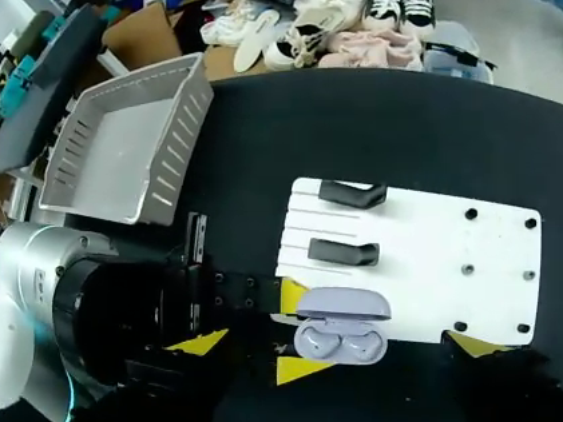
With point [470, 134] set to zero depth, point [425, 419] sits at -2.8 inches.
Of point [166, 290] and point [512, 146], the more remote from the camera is point [512, 146].
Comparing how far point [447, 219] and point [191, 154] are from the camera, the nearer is point [447, 219].
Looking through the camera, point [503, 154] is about 10.4 inches away.
